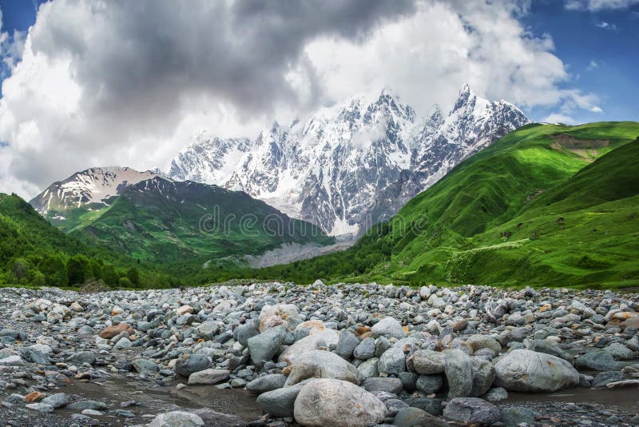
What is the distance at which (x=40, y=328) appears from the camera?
1120 inches

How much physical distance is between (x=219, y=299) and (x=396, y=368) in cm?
2739

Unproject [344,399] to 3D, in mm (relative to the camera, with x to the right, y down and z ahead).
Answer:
(728, 5372, 12039)

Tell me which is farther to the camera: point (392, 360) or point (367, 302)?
point (367, 302)

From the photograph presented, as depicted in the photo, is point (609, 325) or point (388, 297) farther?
point (388, 297)

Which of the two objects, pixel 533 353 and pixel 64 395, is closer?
pixel 64 395

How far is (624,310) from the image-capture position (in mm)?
27531

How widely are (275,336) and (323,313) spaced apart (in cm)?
1234

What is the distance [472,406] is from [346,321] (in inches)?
590

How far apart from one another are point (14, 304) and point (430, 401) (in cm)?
4905

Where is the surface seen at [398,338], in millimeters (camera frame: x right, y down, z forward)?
(3958, 6289, 20938)

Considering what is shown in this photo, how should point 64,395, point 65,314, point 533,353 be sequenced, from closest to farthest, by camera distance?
1. point 64,395
2. point 533,353
3. point 65,314

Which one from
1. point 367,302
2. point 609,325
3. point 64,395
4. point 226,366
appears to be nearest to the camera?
point 64,395

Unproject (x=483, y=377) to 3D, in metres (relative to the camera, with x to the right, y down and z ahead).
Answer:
(5.62, 5.62, 14.25)

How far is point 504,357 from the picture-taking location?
15.6m

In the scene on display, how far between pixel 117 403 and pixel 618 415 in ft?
49.8

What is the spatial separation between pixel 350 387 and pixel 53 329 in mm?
25411

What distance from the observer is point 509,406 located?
13.0 meters

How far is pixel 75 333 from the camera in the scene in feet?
92.0

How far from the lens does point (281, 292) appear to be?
5159 cm

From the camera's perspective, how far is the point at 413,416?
11.6m

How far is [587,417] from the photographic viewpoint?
37.2 feet

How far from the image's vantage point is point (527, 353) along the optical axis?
15.3 metres
